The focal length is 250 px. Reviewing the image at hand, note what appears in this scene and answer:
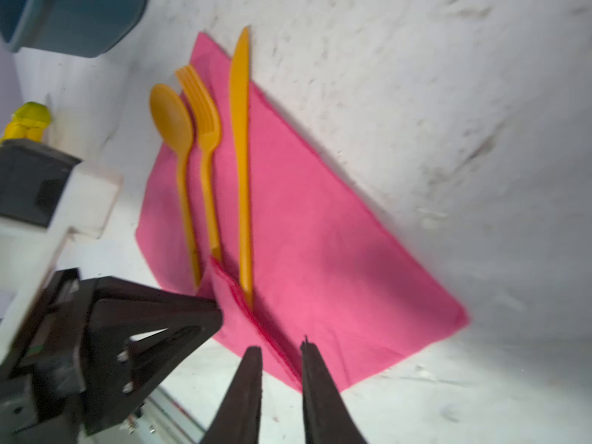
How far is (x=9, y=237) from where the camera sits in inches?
4.15

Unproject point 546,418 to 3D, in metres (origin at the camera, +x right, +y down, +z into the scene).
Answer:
(0.090, 0.066, 0.099)

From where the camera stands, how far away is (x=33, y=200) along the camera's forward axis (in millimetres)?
101

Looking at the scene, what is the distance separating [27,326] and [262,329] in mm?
119

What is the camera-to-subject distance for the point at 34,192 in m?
0.101

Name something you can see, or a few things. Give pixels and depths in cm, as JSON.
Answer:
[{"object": "short-tined fork", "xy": [208, 154], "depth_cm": 16.1}, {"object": "round-bowled spoon", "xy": [184, 184], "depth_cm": 18.2}, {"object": "paper napkin", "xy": [312, 250], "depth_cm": 13.6}]

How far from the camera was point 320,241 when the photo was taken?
13.2cm

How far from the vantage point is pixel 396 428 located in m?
0.132

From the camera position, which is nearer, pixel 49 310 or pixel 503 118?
pixel 503 118

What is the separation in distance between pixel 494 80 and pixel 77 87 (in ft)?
1.306

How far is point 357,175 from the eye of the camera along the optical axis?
0.388ft

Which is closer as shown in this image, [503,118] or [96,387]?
[503,118]

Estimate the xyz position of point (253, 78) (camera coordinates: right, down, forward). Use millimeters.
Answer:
(-25, -77, 139)

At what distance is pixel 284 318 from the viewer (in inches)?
6.11

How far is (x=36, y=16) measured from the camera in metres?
0.143

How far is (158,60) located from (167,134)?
5.7 cm

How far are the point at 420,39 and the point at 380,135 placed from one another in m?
0.034

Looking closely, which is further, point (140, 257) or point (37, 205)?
point (140, 257)
